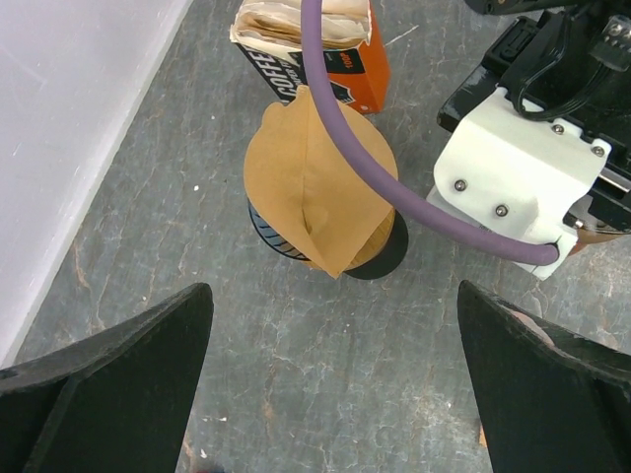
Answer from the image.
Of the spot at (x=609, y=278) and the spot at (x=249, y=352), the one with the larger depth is the spot at (x=249, y=352).
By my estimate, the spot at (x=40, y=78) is 52.6cm from the camera.
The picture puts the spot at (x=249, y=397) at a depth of 49.4cm.
